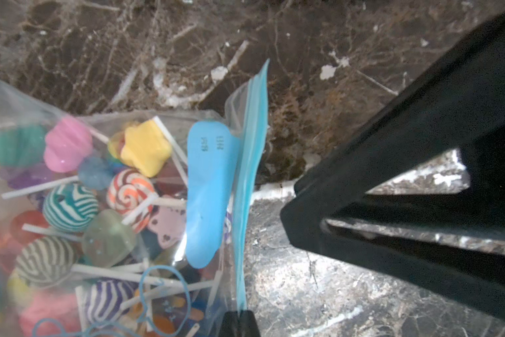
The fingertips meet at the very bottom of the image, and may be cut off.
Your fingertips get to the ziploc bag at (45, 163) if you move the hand 3.2 inches left, 2.3 inches up and 1.1 inches forward.
